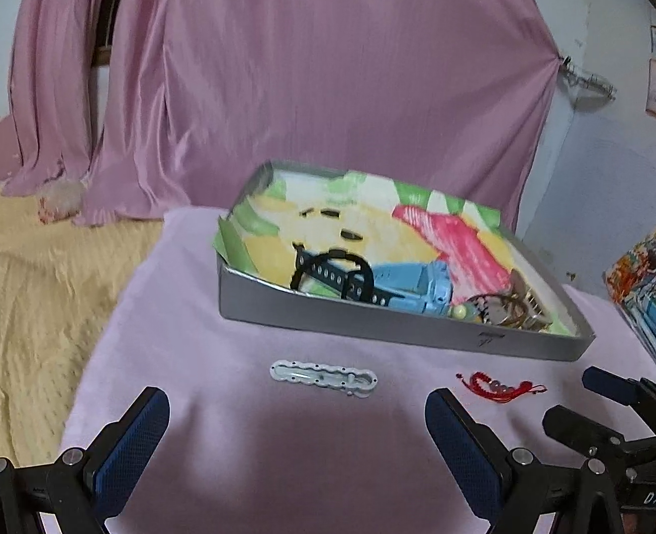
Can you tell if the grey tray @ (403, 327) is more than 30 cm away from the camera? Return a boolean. False
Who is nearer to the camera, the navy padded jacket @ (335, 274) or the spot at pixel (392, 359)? Not visible
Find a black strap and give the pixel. (333, 275)
